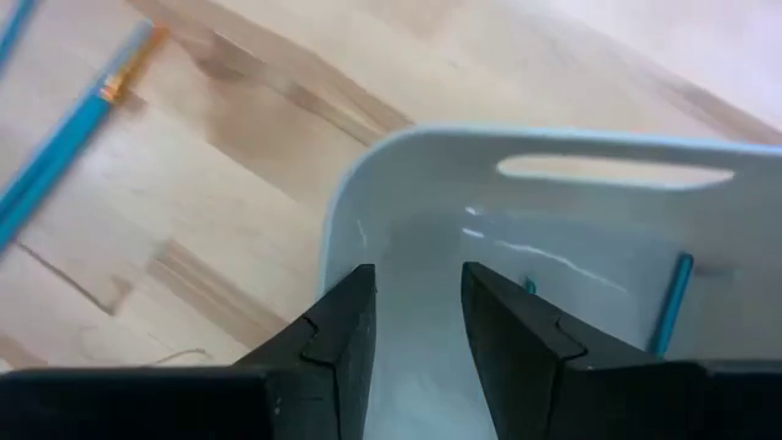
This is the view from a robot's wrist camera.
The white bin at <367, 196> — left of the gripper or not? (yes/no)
Yes
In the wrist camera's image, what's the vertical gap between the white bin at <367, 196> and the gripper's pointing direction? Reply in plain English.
It's 0.7 cm up.
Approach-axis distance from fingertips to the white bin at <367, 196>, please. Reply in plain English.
Approximately 6.3 cm.
